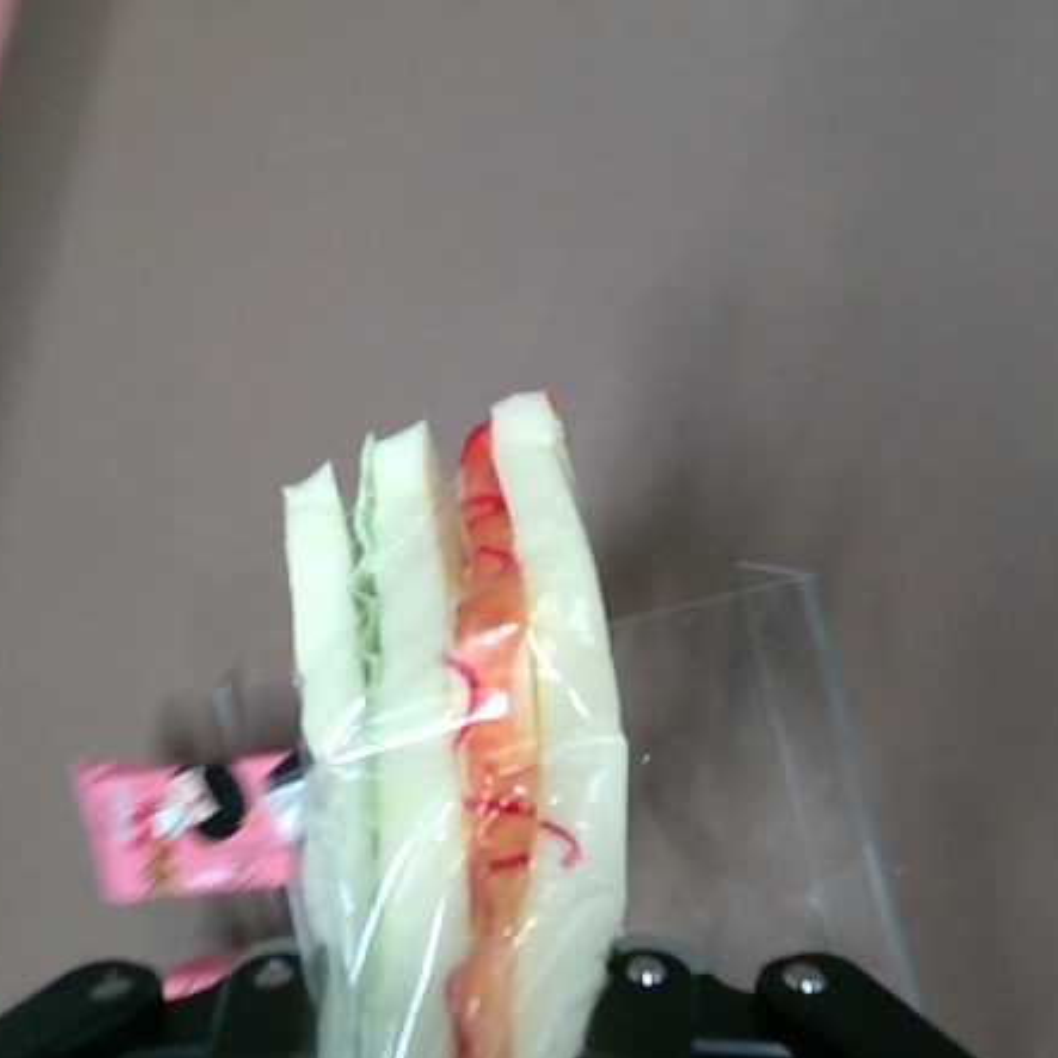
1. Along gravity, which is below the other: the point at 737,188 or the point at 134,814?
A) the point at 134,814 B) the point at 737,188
B)
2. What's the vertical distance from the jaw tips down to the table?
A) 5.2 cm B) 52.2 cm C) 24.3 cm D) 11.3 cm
C)
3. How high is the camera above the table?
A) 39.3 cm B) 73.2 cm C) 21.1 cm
A)
